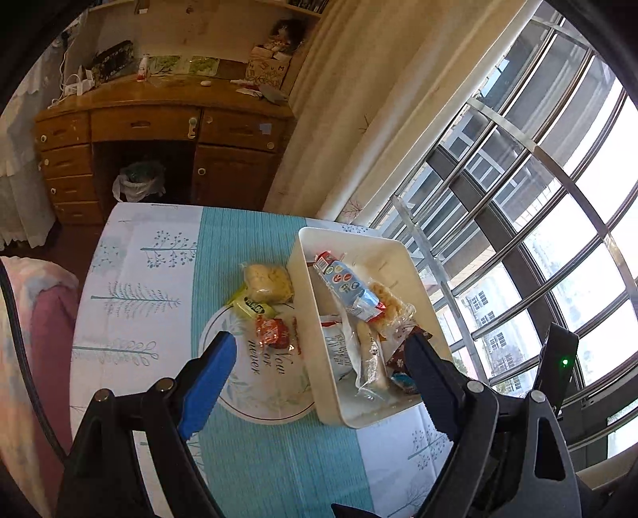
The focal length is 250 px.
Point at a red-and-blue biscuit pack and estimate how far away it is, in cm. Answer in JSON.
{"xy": [359, 301], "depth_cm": 33.2}
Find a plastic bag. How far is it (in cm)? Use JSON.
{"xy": [269, 285], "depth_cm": 37.7}
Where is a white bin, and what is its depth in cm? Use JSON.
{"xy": [382, 259], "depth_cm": 54.0}
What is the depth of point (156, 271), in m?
0.34
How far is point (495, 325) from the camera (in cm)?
41.3
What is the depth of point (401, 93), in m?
0.34
